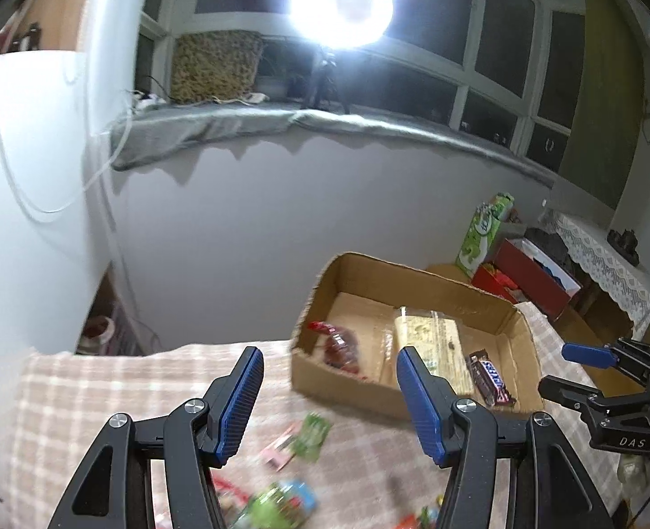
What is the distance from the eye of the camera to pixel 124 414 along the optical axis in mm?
59

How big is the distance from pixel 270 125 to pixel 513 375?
597 millimetres

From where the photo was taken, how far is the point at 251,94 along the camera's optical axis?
0.826m

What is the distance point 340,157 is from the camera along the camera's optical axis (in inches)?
23.89

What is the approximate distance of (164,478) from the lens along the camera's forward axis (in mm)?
148

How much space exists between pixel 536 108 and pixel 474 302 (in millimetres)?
2122

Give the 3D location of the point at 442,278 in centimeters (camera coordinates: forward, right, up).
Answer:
(32.3, 14.6, -1.6)

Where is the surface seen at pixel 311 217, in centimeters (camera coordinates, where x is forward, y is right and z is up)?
(67.3, -3.4, 11.6)

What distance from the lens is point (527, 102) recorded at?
4.508ft

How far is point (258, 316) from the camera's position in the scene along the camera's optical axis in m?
0.801

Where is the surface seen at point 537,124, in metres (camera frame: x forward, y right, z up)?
(1.425, 1.589, 1.092)

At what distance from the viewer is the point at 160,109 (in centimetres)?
56.5

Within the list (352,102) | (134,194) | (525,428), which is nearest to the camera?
(525,428)

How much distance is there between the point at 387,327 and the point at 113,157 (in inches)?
24.00

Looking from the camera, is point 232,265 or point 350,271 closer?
point 350,271

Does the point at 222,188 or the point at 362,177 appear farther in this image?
the point at 362,177

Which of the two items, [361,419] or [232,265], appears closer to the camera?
[361,419]

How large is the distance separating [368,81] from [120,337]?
147.9 cm

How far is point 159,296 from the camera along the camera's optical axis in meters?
0.659

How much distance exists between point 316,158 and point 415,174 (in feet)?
0.914

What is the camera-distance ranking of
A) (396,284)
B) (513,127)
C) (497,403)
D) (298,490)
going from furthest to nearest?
(513,127), (396,284), (497,403), (298,490)

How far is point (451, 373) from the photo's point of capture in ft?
0.776

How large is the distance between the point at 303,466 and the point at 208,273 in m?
0.579
